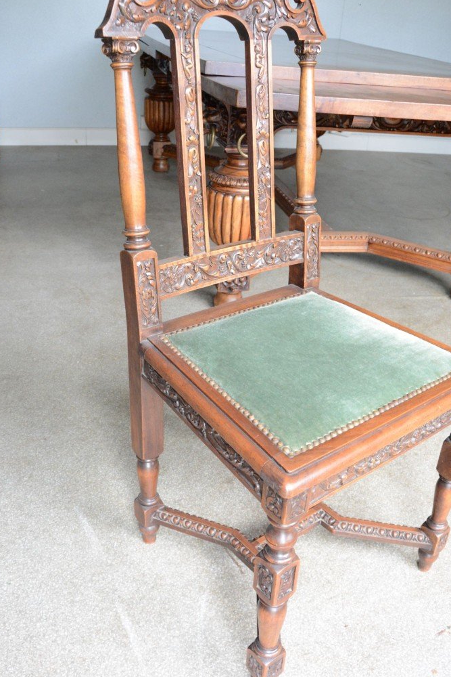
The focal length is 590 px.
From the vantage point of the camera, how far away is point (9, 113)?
4.47 metres

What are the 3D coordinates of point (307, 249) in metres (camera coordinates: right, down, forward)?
(0.18, -0.20, 1.30)

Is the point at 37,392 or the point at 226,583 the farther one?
the point at 37,392

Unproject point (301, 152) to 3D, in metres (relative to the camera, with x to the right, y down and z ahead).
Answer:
(0.16, -0.40, 1.25)

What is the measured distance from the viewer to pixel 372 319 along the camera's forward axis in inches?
47.1

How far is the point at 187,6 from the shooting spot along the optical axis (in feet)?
3.32

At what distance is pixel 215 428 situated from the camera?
0.90m

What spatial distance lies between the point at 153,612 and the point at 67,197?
2838 mm

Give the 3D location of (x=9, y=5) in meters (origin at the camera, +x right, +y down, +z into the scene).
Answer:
(-1.51, -2.33, 4.16)

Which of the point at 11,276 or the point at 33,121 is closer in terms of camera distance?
the point at 11,276

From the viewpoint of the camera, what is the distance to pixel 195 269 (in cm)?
115

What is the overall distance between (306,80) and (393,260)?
1906 mm

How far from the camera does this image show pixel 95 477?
1484 mm

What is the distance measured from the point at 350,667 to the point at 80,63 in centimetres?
452

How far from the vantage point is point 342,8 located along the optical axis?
4.83 meters

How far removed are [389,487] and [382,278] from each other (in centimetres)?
145

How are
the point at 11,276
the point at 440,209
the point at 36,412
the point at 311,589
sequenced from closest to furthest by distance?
the point at 311,589 < the point at 36,412 < the point at 11,276 < the point at 440,209

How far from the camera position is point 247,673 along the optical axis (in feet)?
3.44

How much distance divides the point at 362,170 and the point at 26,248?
2894 mm

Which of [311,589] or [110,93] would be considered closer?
[311,589]

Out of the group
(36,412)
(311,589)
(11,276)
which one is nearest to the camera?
(311,589)

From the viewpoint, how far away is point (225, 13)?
106cm

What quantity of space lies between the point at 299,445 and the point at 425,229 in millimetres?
2850
